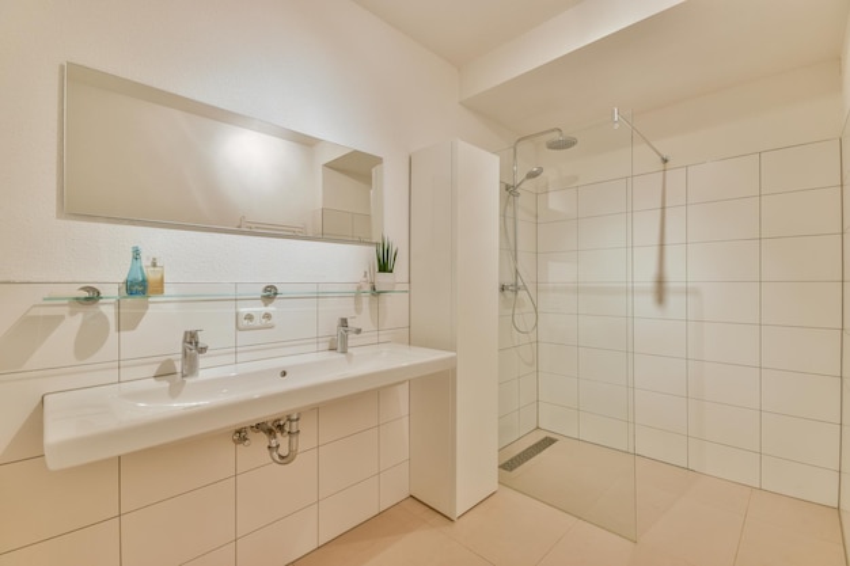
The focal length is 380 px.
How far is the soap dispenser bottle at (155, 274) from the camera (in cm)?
121.8
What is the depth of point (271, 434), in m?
1.408
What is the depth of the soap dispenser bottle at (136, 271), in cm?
118.3
